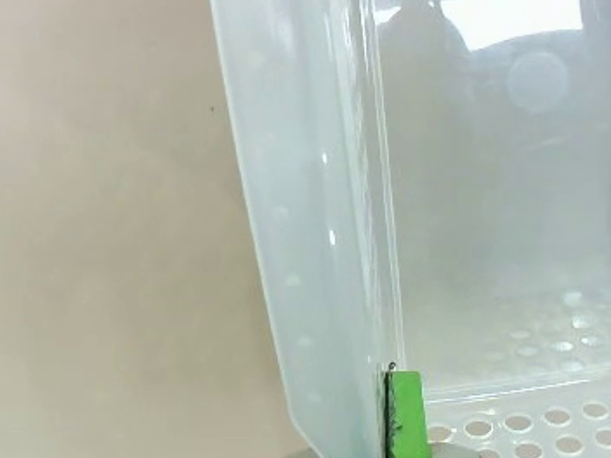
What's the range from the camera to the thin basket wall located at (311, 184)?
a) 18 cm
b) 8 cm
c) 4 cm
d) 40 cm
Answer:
b
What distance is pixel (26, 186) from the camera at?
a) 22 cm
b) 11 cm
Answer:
a
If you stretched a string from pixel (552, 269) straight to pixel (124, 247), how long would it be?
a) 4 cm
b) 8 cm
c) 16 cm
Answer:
c
